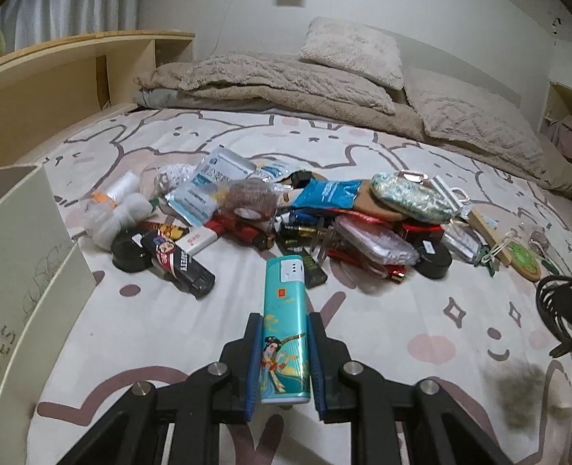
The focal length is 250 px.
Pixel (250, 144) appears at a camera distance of 47 centimetres.
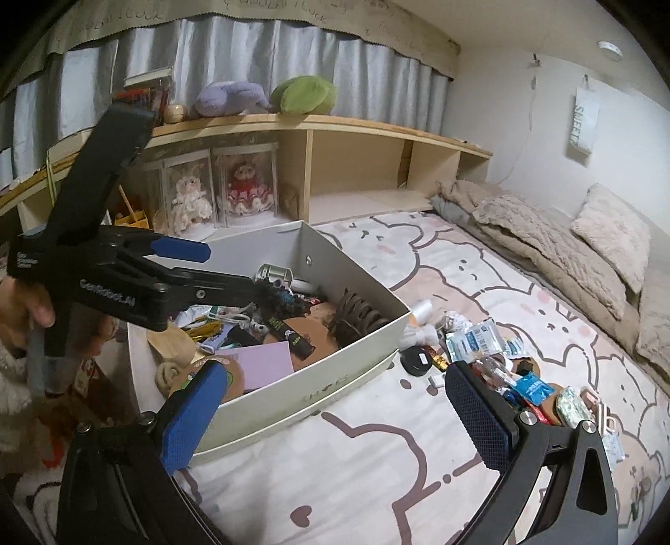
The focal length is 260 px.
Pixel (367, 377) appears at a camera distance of 33 centimetres.
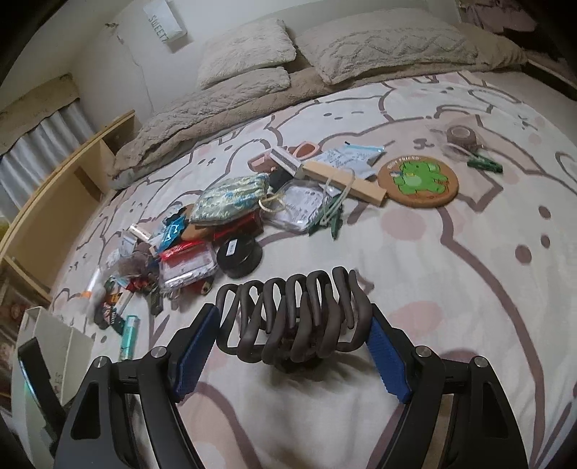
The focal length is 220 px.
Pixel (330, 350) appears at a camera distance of 11 centimetres.
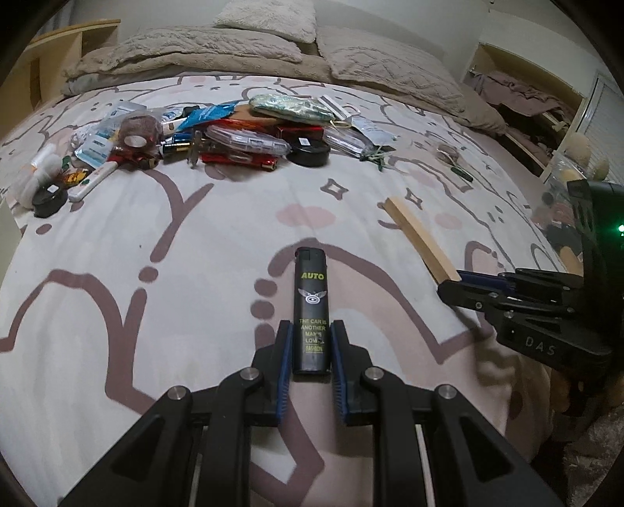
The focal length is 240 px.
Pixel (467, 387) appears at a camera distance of 12 centimetres.
